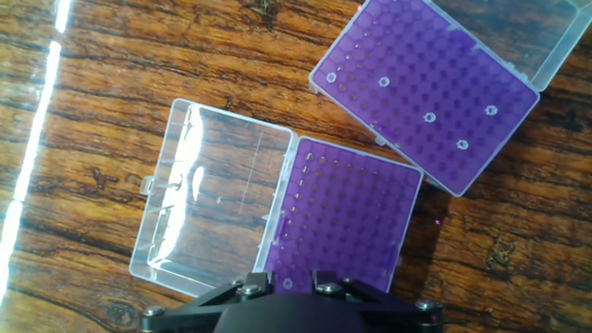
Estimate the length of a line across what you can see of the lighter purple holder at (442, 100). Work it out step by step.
Real size ≈ 12.1 cm
Opposite edges: (347, 26), (501, 148)
Apparent size = √((501 − 347)² + (148 − 26)²) = 196 px
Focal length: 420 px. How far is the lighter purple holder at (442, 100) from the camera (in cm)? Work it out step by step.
Depth = focal length × real size ÷ apparent size = 420 × 12.1 ÷ 196 = 25.9 cm
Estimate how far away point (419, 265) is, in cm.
31.0
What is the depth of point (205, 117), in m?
0.301
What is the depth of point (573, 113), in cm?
30.5
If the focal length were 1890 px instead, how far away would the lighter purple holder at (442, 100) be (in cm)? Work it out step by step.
Depth = focal length × real size ÷ apparent size = 1890 × 12.1 ÷ 196 = 116.7 cm
